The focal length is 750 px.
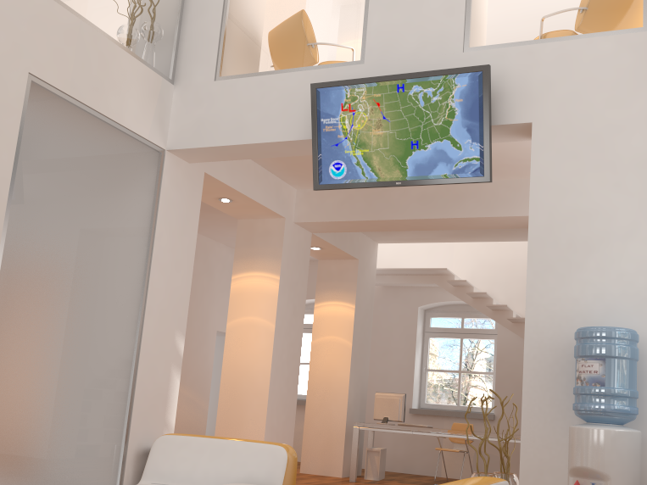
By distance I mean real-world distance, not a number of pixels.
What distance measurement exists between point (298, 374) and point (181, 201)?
2946mm

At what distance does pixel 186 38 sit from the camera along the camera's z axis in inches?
270

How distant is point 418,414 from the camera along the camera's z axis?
11661 mm

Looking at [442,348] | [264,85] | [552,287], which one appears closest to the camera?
[552,287]

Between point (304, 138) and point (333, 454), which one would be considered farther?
point (333, 454)

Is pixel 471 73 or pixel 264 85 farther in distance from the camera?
pixel 264 85

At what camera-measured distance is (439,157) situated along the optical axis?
214 inches

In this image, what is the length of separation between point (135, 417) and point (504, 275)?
7016mm

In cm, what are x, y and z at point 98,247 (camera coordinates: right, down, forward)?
(-173, 4, 590)

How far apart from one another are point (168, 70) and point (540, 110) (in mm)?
3285

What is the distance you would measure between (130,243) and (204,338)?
5.75 m

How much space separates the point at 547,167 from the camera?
17.0ft

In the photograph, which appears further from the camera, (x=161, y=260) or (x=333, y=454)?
(x=333, y=454)

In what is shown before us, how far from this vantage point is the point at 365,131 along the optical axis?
5.68m

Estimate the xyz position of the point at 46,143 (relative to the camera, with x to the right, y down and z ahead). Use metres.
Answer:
(-1.96, -0.70, 5.45)

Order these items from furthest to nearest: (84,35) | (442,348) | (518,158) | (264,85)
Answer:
(442,348)
(518,158)
(264,85)
(84,35)

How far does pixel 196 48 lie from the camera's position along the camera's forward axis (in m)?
6.78

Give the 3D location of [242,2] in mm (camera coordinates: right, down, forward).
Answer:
(-700, -2091, 6709)

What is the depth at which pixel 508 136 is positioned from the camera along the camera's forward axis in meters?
5.61

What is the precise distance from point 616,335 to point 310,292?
29.0 ft

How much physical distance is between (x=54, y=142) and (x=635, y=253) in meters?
4.09

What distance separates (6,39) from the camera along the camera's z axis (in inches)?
202

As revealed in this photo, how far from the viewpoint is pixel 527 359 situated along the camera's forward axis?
4.94m
